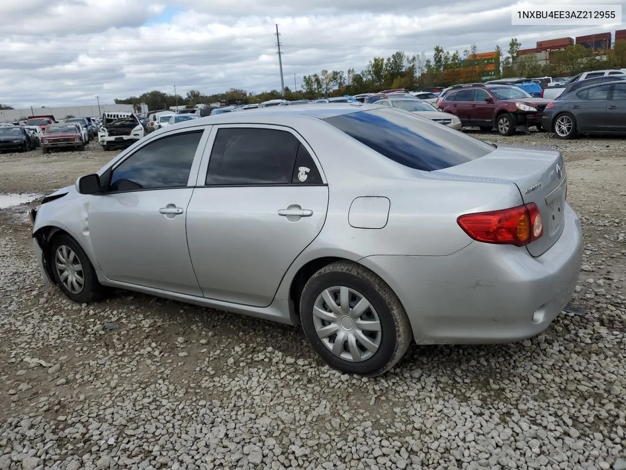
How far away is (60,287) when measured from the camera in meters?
4.94

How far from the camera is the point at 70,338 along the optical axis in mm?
4156

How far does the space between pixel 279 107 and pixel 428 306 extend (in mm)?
2020

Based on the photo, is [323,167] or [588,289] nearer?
[323,167]

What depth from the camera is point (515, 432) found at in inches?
106

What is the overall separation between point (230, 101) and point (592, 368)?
204 ft

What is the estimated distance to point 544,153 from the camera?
11.5 ft

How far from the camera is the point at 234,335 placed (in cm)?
400

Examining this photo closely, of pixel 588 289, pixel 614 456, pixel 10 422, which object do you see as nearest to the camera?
pixel 614 456

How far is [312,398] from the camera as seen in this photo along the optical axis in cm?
314

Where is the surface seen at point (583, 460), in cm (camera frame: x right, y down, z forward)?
(127, 106, 246)

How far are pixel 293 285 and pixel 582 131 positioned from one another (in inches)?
513

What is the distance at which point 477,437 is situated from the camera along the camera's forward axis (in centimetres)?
268

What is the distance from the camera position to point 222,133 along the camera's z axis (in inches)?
148

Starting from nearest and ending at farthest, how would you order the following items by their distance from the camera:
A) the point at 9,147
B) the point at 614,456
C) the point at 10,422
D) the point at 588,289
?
the point at 614,456 → the point at 10,422 → the point at 588,289 → the point at 9,147

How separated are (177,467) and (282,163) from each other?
1868 millimetres

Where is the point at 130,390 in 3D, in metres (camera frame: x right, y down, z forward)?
(-1.16, 0.99, 3.35)

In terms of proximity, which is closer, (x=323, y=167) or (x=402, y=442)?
(x=402, y=442)

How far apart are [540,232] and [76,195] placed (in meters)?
3.76

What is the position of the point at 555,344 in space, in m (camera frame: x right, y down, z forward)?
(1.60, 0.72, 3.48)

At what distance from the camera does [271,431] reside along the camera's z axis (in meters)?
2.87

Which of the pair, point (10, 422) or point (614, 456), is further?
point (10, 422)

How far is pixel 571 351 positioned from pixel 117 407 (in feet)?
9.41
